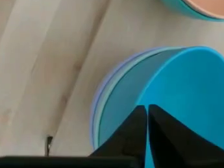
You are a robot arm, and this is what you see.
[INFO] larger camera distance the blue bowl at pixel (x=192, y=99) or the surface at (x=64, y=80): surface at (x=64, y=80)
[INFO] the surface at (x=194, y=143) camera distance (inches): 2.5
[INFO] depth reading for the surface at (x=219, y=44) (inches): 12.1
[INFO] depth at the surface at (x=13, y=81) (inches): 10.8
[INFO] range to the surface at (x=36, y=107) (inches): 11.3
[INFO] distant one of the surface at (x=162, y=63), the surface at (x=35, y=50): surface at (x=35, y=50)
